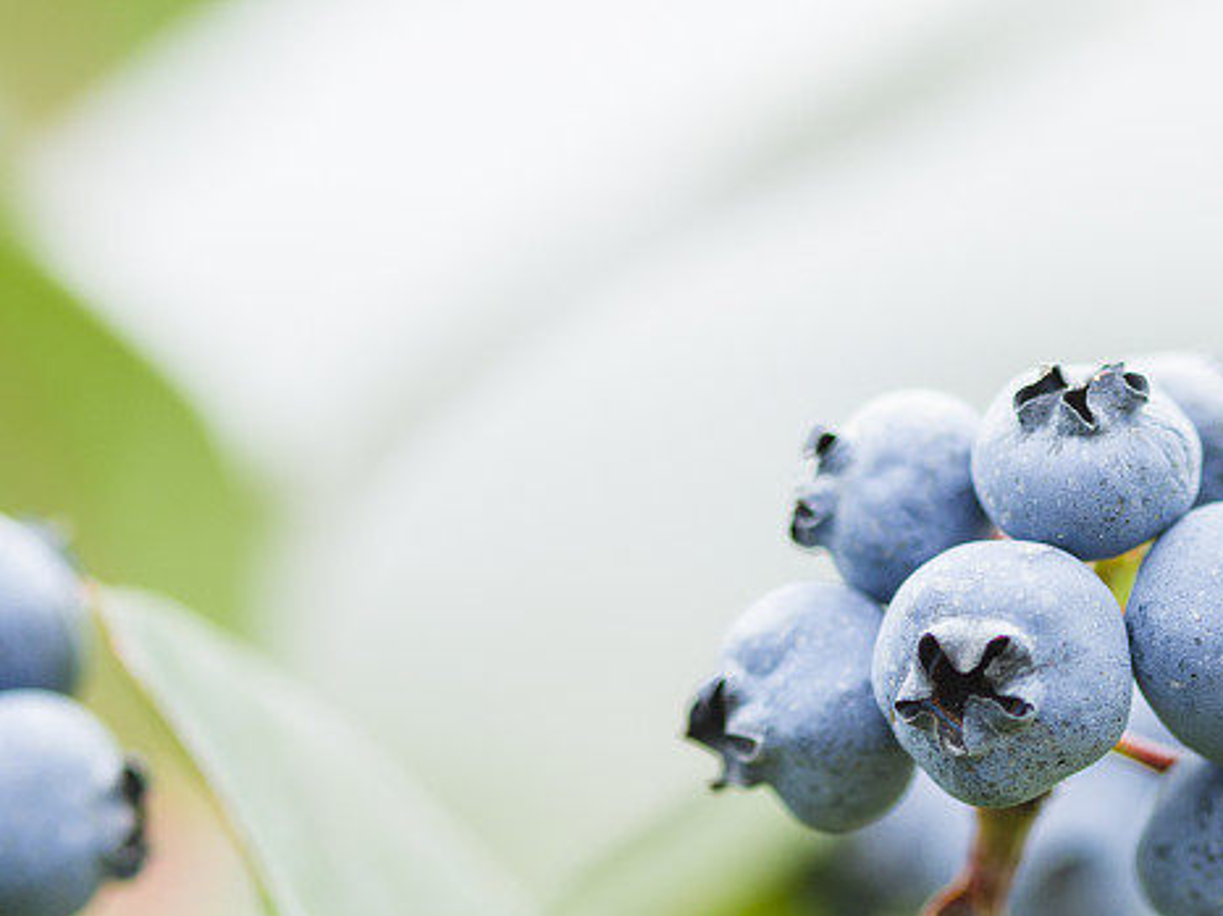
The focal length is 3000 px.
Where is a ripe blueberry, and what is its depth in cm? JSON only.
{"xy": [1003, 670], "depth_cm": 16.1}
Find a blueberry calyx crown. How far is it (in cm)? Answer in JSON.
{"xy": [964, 686], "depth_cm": 16.3}
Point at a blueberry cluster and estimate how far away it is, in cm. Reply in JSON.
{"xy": [1061, 649], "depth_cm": 16.5}
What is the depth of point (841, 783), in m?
0.177
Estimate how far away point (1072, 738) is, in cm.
16.5
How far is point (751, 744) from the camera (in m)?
0.175
